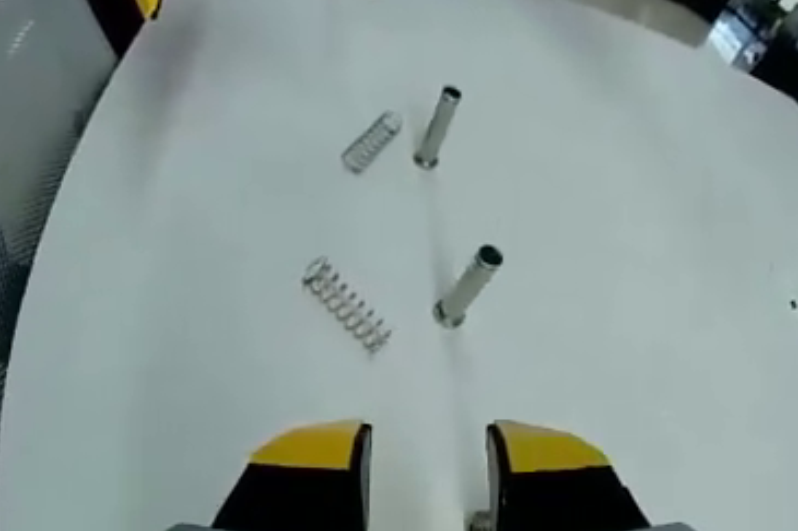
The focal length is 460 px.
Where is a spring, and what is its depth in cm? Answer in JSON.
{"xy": [322, 278], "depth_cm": 24.0}
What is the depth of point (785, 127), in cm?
70.9
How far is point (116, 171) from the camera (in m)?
0.240
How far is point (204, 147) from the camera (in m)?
0.271
